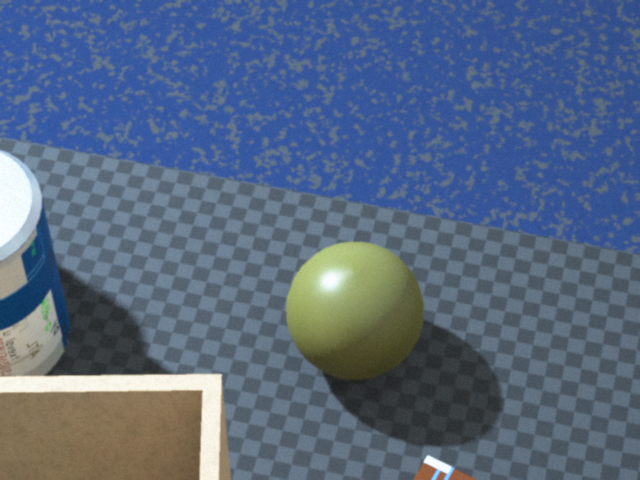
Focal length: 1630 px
- If you measured straight from pixel (515, 33) to the ball near (355, 310) with a ruler, what would you get? [m]
= 1.319
- Estimate depth: pixel (93, 24). [m]
= 2.033
- Give me the range from the camera to the ball near (355, 310). [m]
= 0.757
- depth of pixel (41, 214)
[m]
= 0.736
- whether pixel (274, 190) is farther from the viewer than pixel (515, 33)
= No.
- So how far away from us is pixel (463, 477) in this picture? [m]
= 0.742
- How far does the camera sit from pixel (612, 443)? [m]
= 0.784
